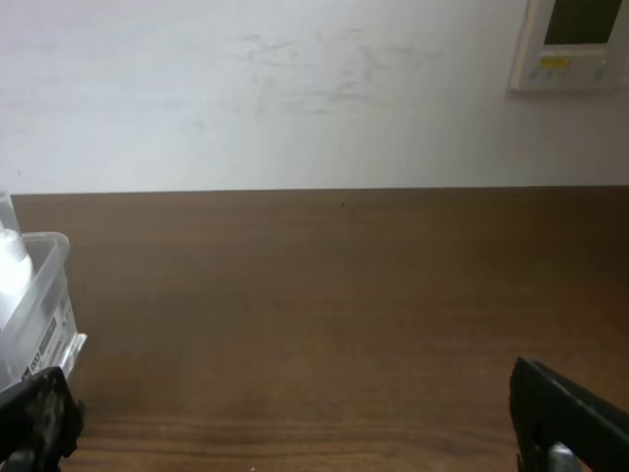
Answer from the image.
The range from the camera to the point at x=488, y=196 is 25.3 in.
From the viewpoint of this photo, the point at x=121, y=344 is 13.4 in away.
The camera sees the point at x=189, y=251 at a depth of 18.5 in.
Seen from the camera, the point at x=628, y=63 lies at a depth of 23.0 in.
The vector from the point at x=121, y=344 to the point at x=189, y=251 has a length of 5.9 in.
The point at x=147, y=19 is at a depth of 20.0 in.
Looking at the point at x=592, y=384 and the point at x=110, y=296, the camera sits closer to the point at x=592, y=384.
